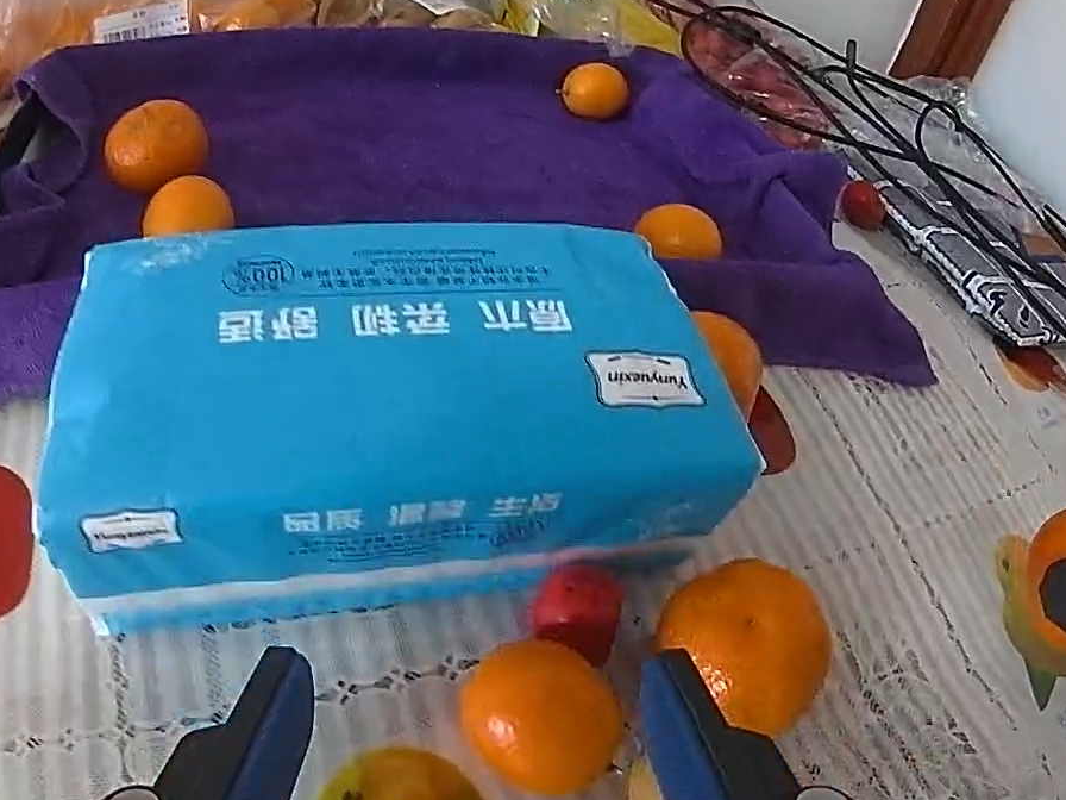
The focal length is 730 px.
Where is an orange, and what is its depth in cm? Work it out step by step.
Position in the image: (538, 706)
Opposite edges: (495, 771), (588, 662)
Size in pixels = √((588 - 495)² + (771 - 662)²) = 143 px
Real size ≈ 3.1 cm
Distance = focal length · real size / size in pixels = 730 · 3.1 / 143 = 15.8 cm
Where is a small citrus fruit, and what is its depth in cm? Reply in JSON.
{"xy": [677, 229], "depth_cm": 25.4}
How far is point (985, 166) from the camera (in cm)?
41.0
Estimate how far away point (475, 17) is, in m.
0.346
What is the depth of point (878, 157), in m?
0.353
